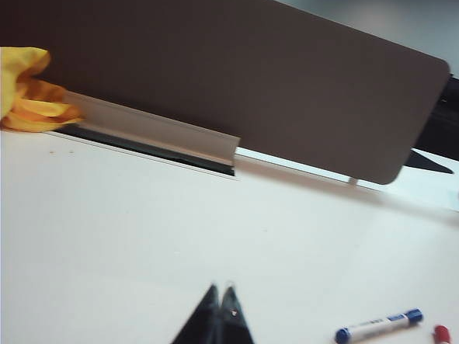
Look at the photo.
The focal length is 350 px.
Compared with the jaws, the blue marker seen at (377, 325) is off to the right.
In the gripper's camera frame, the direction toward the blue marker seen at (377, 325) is down.
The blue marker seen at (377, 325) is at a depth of 16.1 inches.
